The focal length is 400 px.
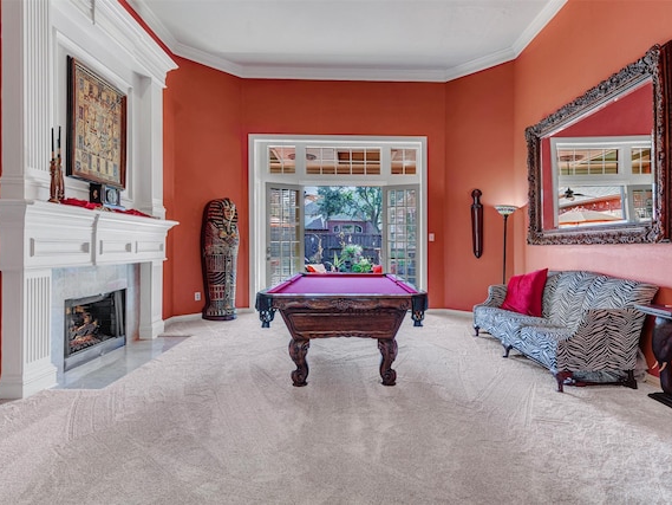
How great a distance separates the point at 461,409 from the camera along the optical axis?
2.59 metres

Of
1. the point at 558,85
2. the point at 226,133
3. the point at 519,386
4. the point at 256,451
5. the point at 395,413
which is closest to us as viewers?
the point at 256,451

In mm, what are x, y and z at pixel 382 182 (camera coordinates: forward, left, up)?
(6572, -765, 1148)

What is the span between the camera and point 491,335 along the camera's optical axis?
4547mm

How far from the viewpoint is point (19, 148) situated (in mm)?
2926

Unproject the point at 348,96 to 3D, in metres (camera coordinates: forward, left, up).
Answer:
(6.29, -0.21, 2.45)

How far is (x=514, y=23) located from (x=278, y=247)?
4516 mm

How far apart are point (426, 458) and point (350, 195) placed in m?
14.3

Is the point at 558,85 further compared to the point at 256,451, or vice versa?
the point at 558,85

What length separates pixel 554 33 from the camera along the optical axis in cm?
449

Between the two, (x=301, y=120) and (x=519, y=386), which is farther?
(x=301, y=120)

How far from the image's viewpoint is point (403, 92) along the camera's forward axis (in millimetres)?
6262

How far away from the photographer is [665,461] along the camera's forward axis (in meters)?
1.92

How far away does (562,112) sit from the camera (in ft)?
13.8

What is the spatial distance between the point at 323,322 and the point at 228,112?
4430 mm

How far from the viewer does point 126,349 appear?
14.1 feet

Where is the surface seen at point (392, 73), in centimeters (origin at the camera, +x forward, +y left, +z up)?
(622, -89, 279)

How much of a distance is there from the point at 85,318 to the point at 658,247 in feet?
16.6

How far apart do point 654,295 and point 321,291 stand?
2.57 metres

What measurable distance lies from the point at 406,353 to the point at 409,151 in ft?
12.3

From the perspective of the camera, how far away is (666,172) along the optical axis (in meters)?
2.87

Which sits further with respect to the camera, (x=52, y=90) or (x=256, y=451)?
(x=52, y=90)

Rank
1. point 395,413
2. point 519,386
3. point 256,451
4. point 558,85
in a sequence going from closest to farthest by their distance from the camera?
point 256,451 < point 395,413 < point 519,386 < point 558,85
